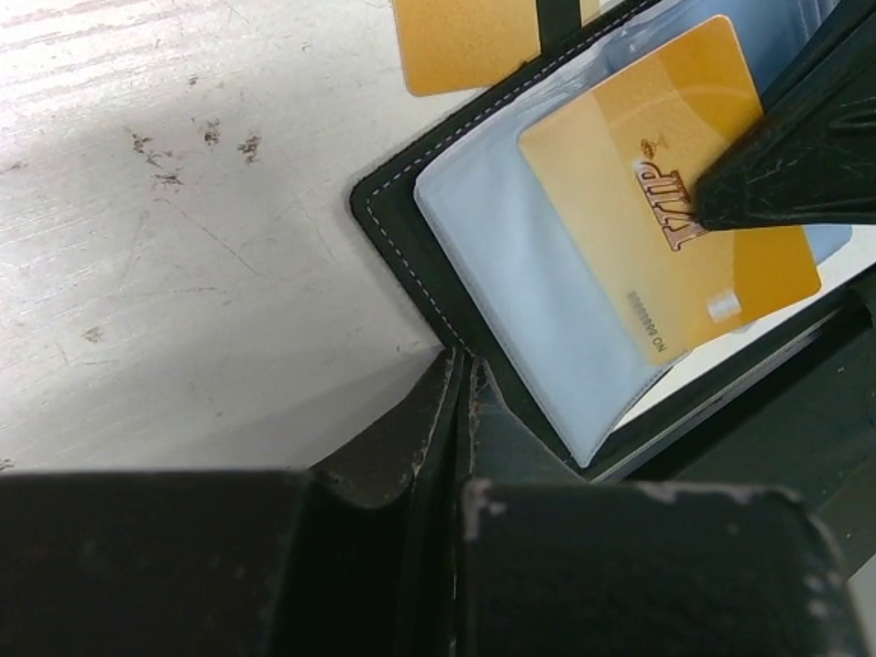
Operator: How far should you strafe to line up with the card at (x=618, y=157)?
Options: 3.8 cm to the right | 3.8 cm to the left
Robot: 3.8 cm to the right
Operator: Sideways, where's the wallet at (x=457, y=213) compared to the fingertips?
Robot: 0.1 cm to the left
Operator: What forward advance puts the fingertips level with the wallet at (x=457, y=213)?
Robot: 1.9 cm
